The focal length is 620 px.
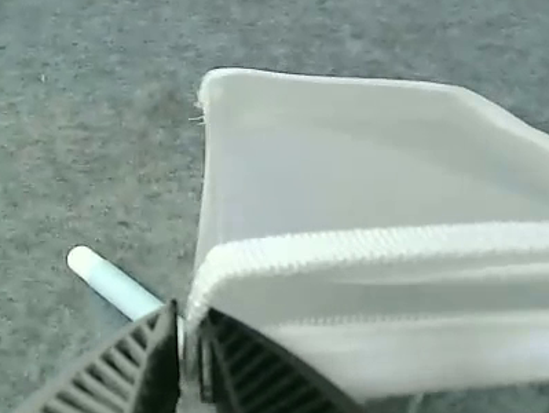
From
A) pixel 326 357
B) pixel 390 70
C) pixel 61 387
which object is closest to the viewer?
pixel 61 387

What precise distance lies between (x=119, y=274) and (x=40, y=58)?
0.167 metres

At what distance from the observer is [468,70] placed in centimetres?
35.1

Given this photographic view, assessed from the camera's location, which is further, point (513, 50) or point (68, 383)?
point (513, 50)

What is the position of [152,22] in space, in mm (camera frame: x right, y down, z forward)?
(-74, -112, 377)

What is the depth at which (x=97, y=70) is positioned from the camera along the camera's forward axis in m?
0.345

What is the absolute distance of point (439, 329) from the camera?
5.90 inches

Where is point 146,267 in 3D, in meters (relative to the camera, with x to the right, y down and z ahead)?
(-0.054, 0.026, 0.260)

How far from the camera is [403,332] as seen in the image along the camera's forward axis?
0.148 m

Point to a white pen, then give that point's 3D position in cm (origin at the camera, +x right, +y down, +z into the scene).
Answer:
(113,285), at (-6.5, 3.2, 24.6)

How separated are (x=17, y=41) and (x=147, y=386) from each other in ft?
1.050

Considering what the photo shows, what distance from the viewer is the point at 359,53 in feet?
1.182

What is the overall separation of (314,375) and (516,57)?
30.8 cm

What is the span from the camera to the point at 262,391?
0.329 feet

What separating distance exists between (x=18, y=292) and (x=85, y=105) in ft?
0.384

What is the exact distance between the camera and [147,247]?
26.7 cm

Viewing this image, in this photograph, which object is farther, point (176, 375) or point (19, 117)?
point (19, 117)

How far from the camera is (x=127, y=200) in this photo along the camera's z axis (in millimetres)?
284
